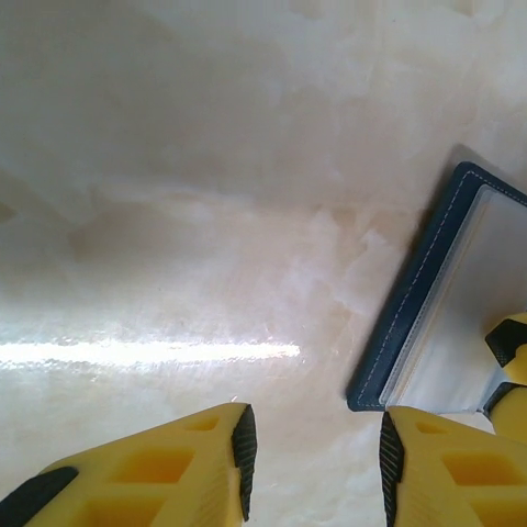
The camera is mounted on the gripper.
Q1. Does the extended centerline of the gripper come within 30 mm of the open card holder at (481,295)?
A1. No

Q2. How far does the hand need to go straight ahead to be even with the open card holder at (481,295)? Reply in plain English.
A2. 86 mm forward.

